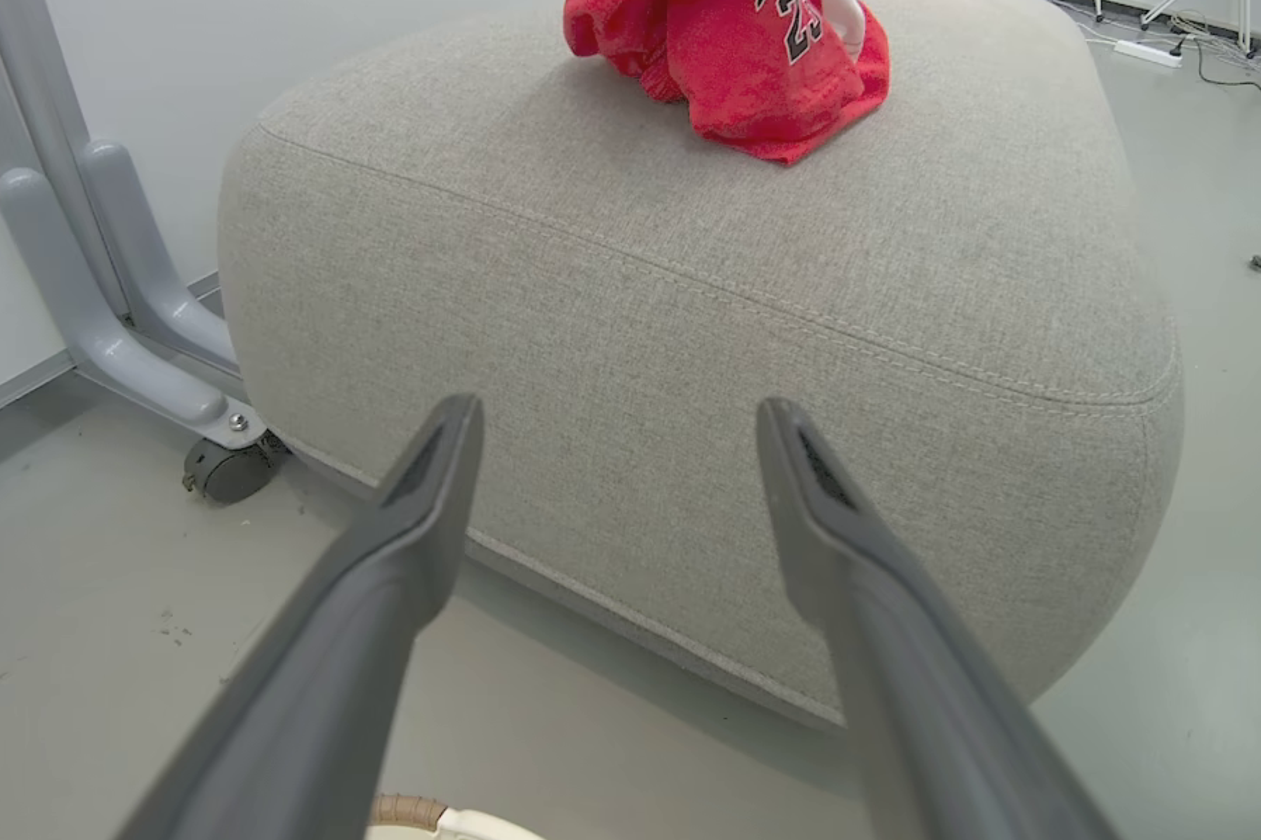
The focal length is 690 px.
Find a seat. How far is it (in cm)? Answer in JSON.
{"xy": [684, 291], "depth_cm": 30.8}
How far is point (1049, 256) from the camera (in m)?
0.31
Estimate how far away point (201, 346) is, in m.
0.62
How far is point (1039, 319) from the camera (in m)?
0.29
